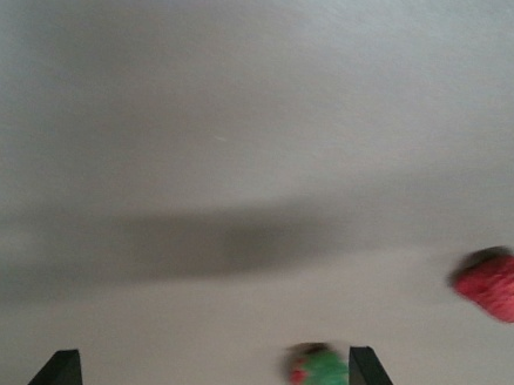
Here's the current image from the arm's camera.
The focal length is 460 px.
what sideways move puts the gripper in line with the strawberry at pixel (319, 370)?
5cm right
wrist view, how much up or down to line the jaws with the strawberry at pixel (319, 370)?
4cm down
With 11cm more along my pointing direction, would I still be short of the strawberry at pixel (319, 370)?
No
